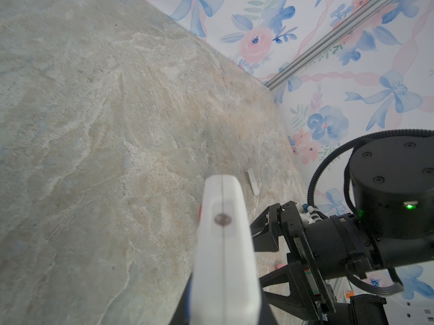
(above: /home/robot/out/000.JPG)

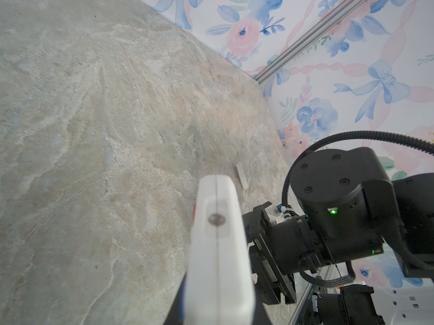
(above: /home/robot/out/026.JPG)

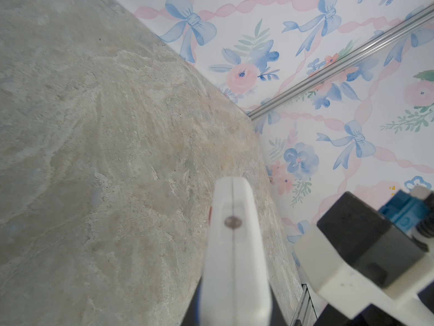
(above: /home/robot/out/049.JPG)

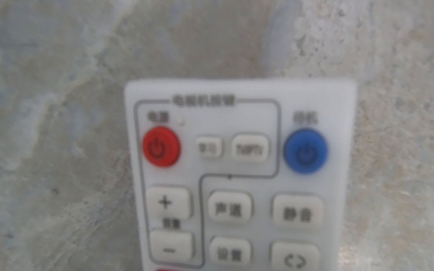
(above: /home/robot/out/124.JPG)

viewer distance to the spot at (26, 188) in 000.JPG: 0.17 m
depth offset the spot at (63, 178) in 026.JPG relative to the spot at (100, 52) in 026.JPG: -0.09 m
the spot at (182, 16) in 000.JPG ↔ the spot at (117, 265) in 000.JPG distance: 0.56 m
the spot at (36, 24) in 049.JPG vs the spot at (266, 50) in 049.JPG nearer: the spot at (36, 24) in 049.JPG
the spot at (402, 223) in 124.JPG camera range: 0.09 m
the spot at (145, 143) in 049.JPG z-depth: 0.31 m
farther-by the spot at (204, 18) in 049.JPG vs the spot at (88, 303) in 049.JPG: 0.30 m
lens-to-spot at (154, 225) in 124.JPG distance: 0.06 m
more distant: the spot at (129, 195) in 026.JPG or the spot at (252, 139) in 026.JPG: the spot at (252, 139) in 026.JPG
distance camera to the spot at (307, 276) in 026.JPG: 0.22 m
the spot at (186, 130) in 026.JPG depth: 0.36 m
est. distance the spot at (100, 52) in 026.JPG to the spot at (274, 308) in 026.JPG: 0.52 m
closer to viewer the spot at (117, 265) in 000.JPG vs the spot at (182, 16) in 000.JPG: the spot at (117, 265) in 000.JPG
